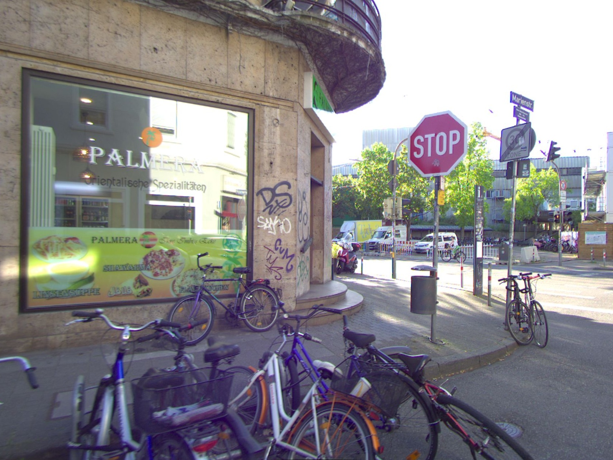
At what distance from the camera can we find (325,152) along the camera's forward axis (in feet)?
28.0

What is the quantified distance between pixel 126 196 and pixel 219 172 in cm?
239

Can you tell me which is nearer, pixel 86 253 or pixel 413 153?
pixel 86 253

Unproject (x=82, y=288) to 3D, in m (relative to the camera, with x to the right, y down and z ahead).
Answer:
(-2.82, 0.71, 4.85)

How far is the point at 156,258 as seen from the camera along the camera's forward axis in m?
5.23

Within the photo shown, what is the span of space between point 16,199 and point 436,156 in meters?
5.38

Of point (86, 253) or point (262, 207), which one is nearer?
point (86, 253)

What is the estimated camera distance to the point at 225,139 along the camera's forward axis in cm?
755

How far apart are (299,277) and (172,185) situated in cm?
500

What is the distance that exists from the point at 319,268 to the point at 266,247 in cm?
259

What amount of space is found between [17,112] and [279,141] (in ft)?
10.7

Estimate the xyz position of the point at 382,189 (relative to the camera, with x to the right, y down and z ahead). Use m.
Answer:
(7.92, -4.00, 38.62)

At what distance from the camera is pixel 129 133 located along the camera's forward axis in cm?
711

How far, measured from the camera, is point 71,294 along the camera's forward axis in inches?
189

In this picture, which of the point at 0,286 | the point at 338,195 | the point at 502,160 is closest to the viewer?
the point at 0,286

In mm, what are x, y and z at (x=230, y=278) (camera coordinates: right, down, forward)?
(-1093, 666, 5486)

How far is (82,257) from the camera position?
487 cm

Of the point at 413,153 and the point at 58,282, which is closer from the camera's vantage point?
the point at 58,282

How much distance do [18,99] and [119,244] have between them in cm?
194

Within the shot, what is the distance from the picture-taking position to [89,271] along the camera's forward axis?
4.88m

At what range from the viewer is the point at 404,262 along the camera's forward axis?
21.0m

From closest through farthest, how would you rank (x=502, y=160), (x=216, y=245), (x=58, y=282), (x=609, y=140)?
(x=58, y=282) → (x=216, y=245) → (x=502, y=160) → (x=609, y=140)

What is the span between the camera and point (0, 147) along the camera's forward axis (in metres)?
4.42
